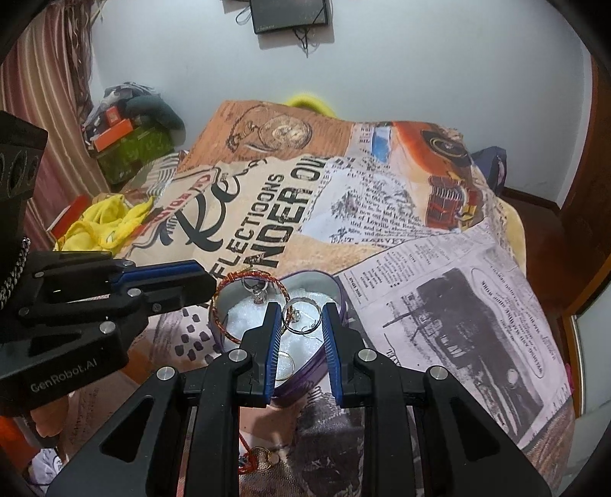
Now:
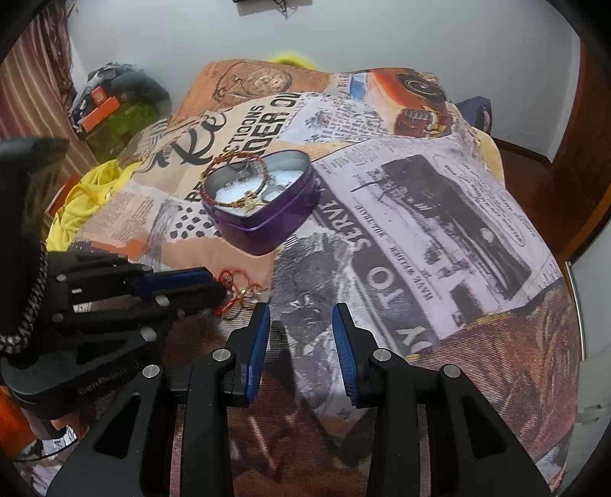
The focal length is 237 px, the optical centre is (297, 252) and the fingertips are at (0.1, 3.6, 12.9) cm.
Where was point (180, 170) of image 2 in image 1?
[185, 252]
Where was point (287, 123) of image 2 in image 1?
[310, 207]
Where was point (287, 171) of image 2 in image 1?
[314, 299]
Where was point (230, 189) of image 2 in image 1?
[244, 314]
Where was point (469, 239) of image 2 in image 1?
[495, 387]
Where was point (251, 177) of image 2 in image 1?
[271, 297]
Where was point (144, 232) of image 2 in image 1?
[146, 342]
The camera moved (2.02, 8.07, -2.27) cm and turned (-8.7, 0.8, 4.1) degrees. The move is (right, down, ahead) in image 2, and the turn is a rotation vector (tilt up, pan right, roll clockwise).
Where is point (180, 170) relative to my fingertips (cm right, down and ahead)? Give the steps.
Match in image 1: (185, 252)
Lens distortion: too large to triangulate
Estimated depth ≈ 26.8 cm
Right of the camera ≈ -15.4 cm
Down from the camera ≈ -10.7 cm
Offset = (right, down, depth) − fingertips = (-15.4, -10.7, 26.8) − (0.1, 3.6, 12.9) = (-15.5, -14.3, 13.9) cm
Between the fingers? no
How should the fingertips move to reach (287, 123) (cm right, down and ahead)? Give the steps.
Match in image 1: (310, 207)
Lens distortion: too large to triangulate
Estimated depth ≈ 29.2 cm
Right of the camera ≈ -1.4 cm
Down from the camera ≈ -17.8 cm
Offset = (right, down, depth) − fingertips = (-1.4, -17.8, 29.2) − (0.1, 3.6, 12.9) = (-1.5, -21.4, 16.3) cm
Between the fingers? no
